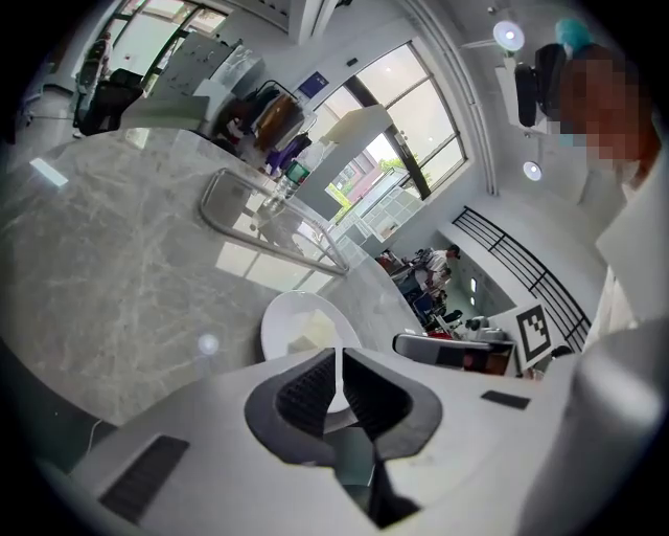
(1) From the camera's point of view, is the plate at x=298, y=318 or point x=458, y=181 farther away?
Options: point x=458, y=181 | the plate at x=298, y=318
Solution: point x=458, y=181
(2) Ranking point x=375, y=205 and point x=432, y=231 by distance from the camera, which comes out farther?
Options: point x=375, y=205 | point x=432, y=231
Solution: point x=432, y=231
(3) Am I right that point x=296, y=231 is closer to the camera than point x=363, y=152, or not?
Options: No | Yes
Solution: Yes
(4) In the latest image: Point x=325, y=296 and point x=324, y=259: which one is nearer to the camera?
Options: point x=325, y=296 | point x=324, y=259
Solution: point x=325, y=296
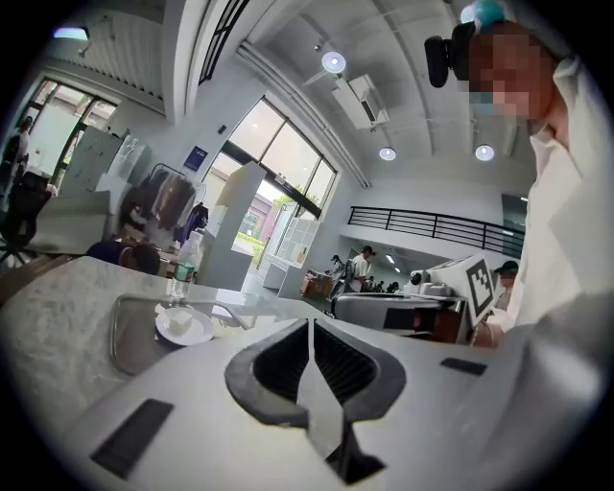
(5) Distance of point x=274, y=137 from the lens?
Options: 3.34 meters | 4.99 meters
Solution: 3.34 meters
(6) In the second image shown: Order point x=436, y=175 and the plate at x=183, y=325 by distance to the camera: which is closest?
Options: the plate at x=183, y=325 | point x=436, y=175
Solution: the plate at x=183, y=325
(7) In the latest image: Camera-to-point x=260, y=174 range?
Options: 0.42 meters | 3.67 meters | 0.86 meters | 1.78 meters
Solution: 1.78 meters
